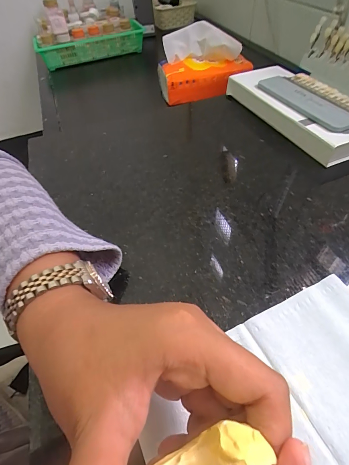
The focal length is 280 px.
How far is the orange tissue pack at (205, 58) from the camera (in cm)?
55.0
